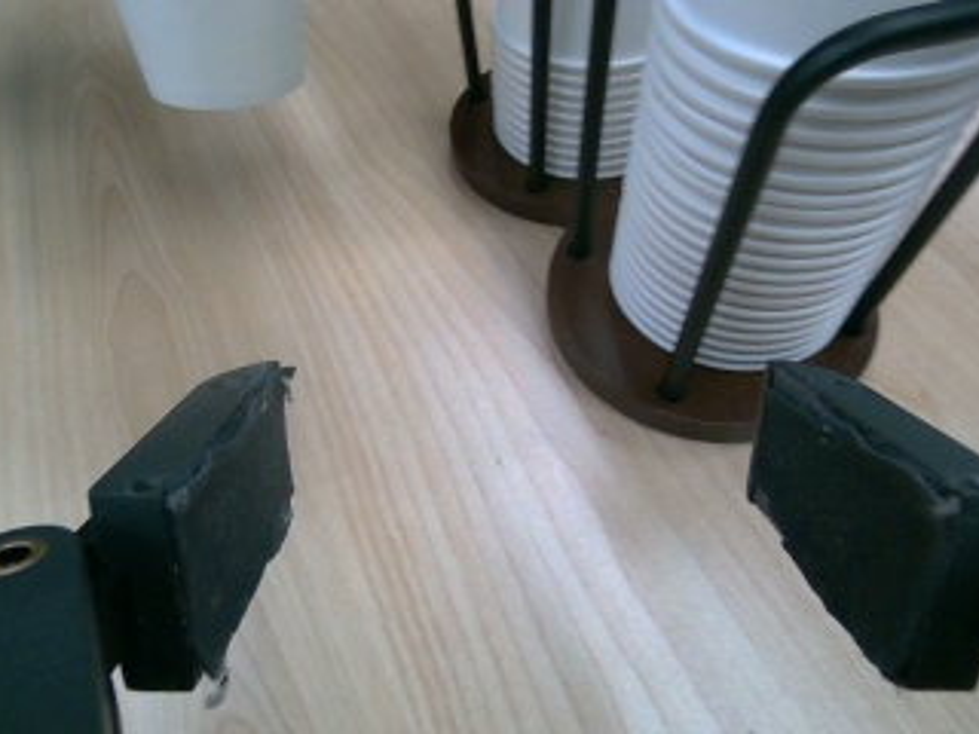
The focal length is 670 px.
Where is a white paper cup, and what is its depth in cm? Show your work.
Position in the image: (218, 47)
Opposite edges: (139, 55), (304, 55)
Span in the image = 304 - 139 = 165 px
Actual span ≈ 5.1 cm
Depth = focal length × actual span / span in the image = 670 × 5.1 / 165 = 20.7 cm
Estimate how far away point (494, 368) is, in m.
0.224
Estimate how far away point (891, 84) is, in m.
0.126
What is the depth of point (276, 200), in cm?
28.0
